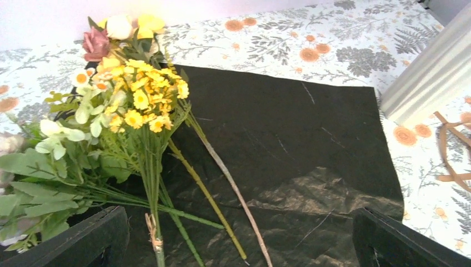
**Lateral shift needed to align the end effector with the green leaf at (48,208)? No need to be exact.**
8 inches to the left

**How much does the wrist need to advance for the fingertips to be even with the green leaf at (48,208)? No need to be exact.**
5 inches

